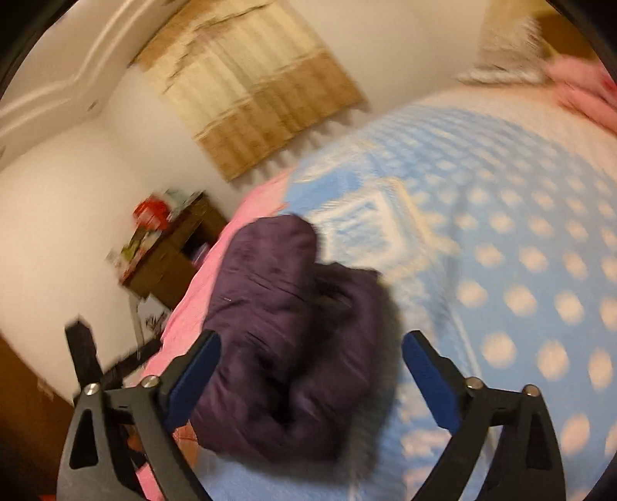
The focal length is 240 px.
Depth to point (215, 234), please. Around 2.103 metres.
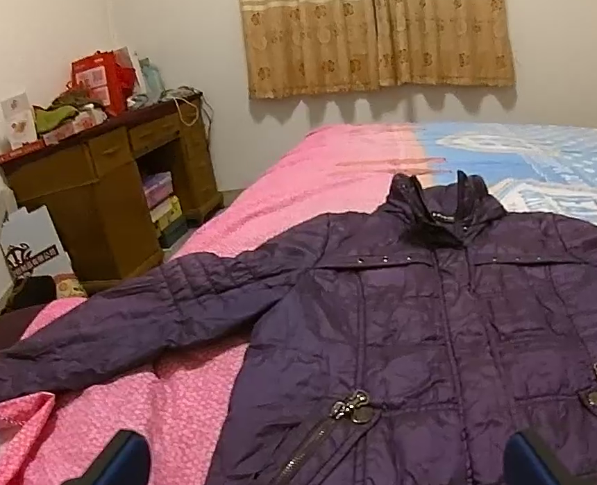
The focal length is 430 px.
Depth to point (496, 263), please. Around 0.458 metres.
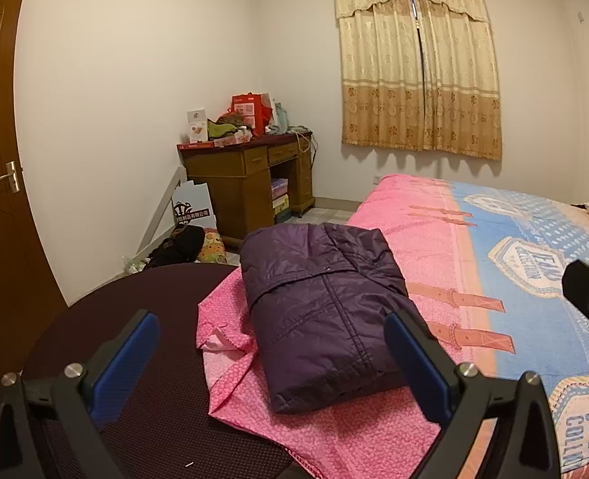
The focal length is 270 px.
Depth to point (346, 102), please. Around 2.085 metres.
